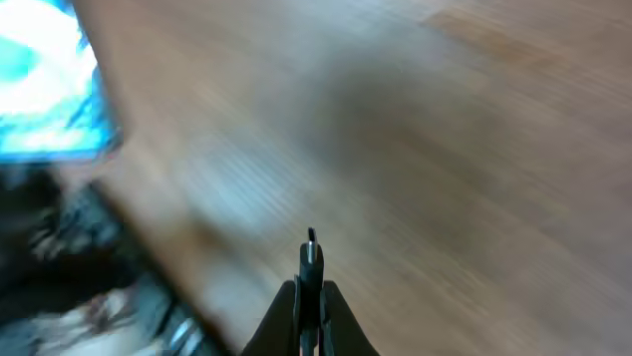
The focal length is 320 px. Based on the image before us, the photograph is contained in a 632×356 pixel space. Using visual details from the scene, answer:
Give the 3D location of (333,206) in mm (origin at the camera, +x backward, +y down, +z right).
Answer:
(-274, 24, 15)

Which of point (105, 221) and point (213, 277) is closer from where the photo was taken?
point (213, 277)

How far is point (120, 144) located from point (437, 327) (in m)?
0.453

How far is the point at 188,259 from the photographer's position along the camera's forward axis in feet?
1.243

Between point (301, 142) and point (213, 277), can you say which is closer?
point (301, 142)

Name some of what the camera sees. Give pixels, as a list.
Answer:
- phone (41,90)

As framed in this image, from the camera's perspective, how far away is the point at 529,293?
20.2 cm

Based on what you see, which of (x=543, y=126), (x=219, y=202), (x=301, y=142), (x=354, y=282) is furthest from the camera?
(x=219, y=202)

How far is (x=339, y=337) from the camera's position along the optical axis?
0.203 ft

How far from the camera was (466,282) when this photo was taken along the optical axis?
22.1cm

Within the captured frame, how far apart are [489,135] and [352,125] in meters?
0.100

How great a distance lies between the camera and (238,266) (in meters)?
0.336

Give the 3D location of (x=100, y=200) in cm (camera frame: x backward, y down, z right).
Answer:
(-43.8, 3.2, -29.7)

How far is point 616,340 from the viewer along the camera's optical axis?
0.182 metres

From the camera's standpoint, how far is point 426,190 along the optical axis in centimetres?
23.4

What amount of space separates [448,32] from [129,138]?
16.20 inches

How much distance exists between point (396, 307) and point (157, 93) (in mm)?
366

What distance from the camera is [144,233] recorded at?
0.419m
